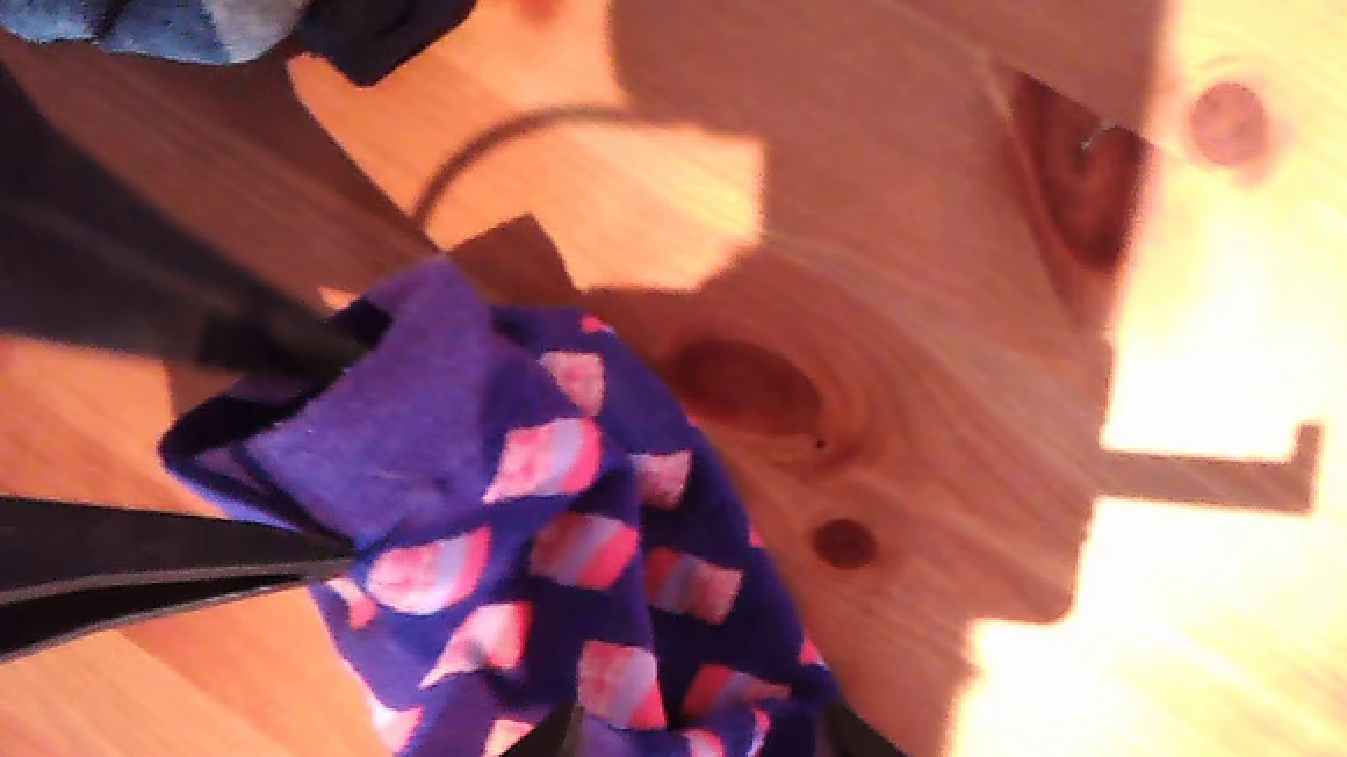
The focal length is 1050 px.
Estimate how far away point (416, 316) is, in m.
0.177
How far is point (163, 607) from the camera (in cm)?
17.2
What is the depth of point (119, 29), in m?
0.223
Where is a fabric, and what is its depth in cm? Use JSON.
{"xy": [553, 532], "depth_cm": 20.0}
